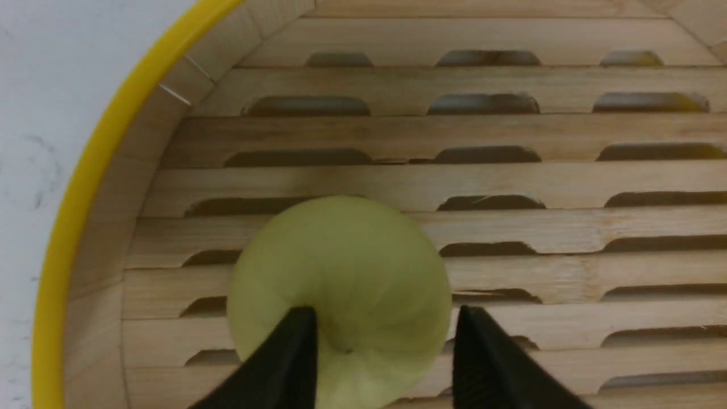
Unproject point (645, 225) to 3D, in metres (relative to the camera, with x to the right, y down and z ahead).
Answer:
(0.087, 0.004, 0.160)

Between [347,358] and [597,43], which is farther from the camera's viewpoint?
[597,43]

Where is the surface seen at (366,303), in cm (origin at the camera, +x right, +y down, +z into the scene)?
(0.0, 2.1, 11.6)

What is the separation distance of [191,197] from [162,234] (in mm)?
14

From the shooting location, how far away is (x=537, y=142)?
160mm

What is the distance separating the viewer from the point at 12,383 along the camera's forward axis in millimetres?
170

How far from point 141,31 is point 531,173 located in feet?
0.446

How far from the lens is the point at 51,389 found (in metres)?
0.110

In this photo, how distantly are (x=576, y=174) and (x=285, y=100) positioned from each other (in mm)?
92

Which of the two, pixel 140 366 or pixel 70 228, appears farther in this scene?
pixel 140 366

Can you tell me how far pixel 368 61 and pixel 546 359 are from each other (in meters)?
0.105

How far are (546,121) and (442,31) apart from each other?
0.140 ft

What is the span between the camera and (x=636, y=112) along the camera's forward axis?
162 millimetres

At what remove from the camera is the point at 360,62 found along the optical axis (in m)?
0.157

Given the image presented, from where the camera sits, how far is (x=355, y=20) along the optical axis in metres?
0.156

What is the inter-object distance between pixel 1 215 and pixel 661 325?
21.5cm

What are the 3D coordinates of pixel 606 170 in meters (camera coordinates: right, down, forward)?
(0.075, -0.012, 0.160)

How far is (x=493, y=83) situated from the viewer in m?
0.159

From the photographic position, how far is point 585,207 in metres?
0.159

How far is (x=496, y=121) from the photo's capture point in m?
0.159
